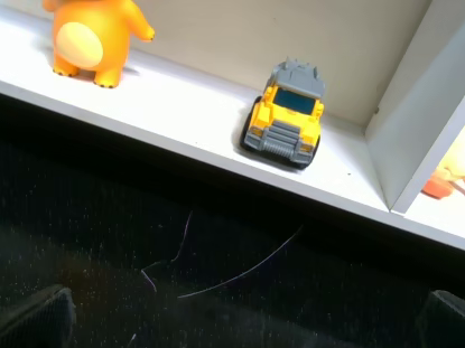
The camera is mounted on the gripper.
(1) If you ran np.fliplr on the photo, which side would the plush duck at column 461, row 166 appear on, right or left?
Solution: left
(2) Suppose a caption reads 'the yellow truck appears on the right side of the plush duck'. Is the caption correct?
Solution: no
